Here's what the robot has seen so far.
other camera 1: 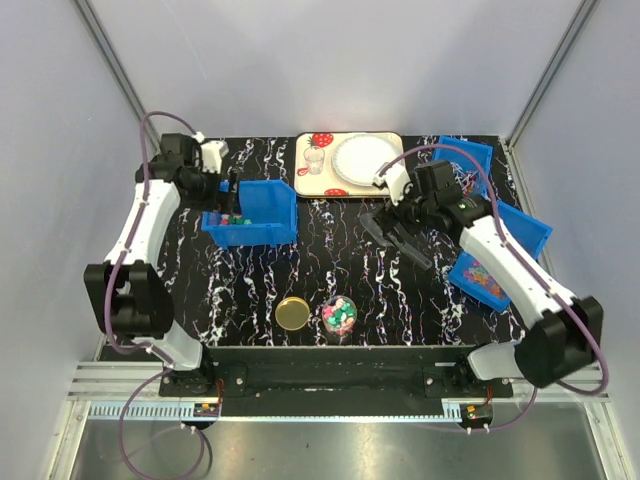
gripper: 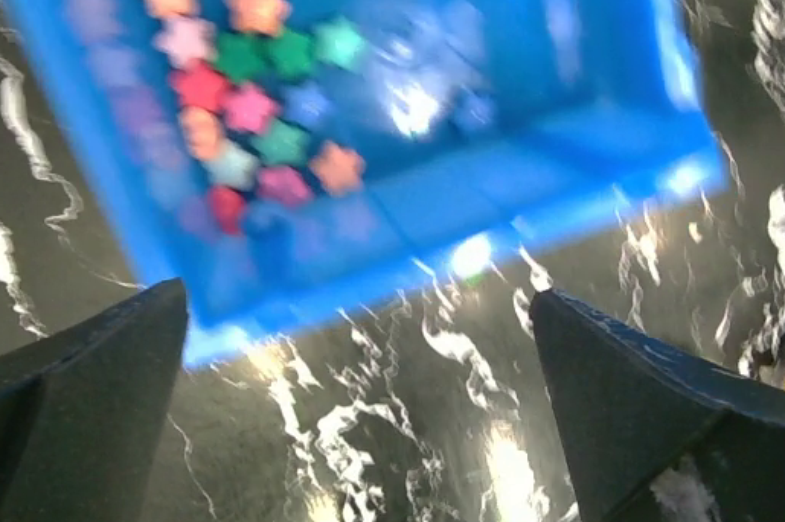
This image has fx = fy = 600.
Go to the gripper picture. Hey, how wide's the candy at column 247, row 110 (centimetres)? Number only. 2.2
